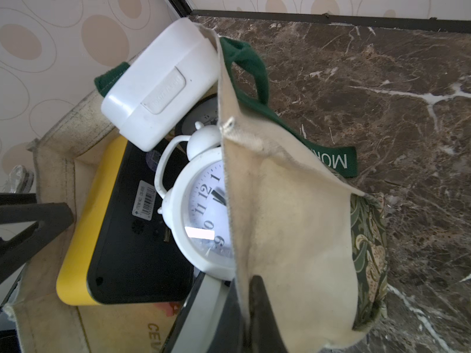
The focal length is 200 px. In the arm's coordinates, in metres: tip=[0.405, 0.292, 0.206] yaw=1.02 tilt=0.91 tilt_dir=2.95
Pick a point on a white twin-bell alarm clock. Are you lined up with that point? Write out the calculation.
White twin-bell alarm clock: pixel (204, 220)
Going straight down, the gripper lands at: (309, 268)
Error right in the picture ≈ -0.041 m
Error up in the picture ≈ 0.034 m
Picture right, in the arm's axes = (cos(yaw), sin(yaw)) = (cos(1.02), sin(1.02)) = (0.523, 0.852)
Picture up, in the arm's axes = (-sin(yaw), cos(yaw)) = (-0.852, 0.523)
Move = error right × picture right + error up × picture up = -0.041 × (0.523, 0.852) + 0.034 × (-0.852, 0.523) = (-0.050, -0.017) m
Goal = tip + move = (0.405, 0.292) + (-0.050, -0.017) = (0.355, 0.275) m
Distance to move = √((-0.050)² + (-0.017)²) = 0.053 m
Lined up (within 0.02 m)? 0.053 ≥ 0.02, so no
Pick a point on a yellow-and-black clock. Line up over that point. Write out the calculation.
Yellow-and-black clock: pixel (87, 232)
Going straight down, the gripper lands at: (309, 268)
Error right in the picture ≈ -0.125 m
Error up in the picture ≈ 0.028 m
Picture right, in the arm's axes = (cos(yaw), sin(yaw)) = (cos(1.02), sin(1.02)) = (0.523, 0.852)
Picture up, in the arm's axes = (-sin(yaw), cos(yaw)) = (-0.852, 0.523)
Move = error right × picture right + error up × picture up = -0.125 × (0.523, 0.852) + 0.028 × (-0.852, 0.523) = (-0.089, -0.092) m
Goal = tip + move = (0.405, 0.292) + (-0.089, -0.092) = (0.316, 0.200) m
Distance to move = √((-0.089)² + (-0.092)²) = 0.128 m
Lined up already (within 0.02 m)? 0.128 ≥ 0.02, so no
